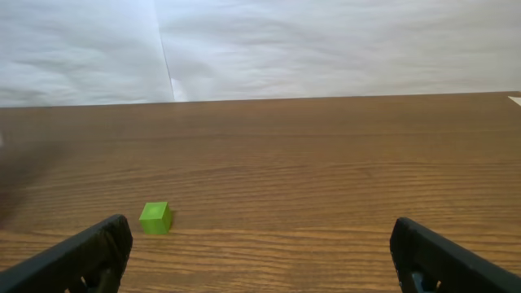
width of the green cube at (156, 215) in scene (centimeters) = 4
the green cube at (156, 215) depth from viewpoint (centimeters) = 31
